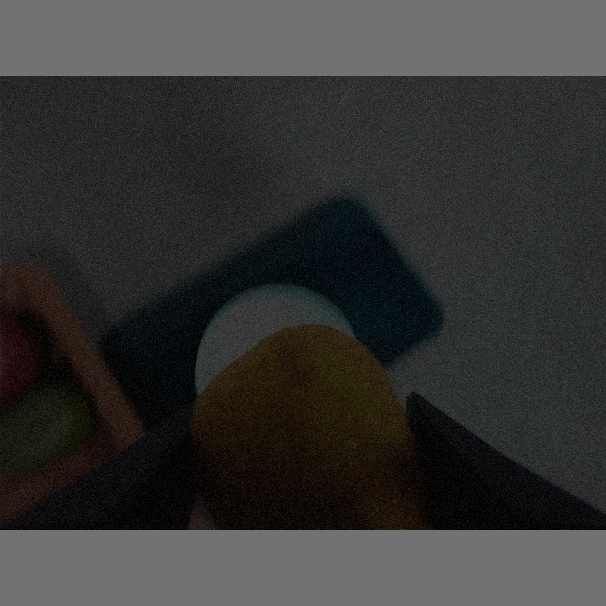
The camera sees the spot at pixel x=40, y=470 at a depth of 31.6 cm.
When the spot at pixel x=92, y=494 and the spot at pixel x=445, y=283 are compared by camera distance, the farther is the spot at pixel x=445, y=283.
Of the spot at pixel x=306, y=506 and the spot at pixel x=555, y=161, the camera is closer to the spot at pixel x=306, y=506.
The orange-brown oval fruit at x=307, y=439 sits 9.2 cm from the camera.
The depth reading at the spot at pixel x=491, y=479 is 7.9 cm.
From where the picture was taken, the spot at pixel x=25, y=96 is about 41.7 cm away.
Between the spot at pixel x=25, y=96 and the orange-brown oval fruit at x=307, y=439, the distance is 48.6 cm.
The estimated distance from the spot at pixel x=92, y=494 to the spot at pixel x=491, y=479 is 7.1 cm.
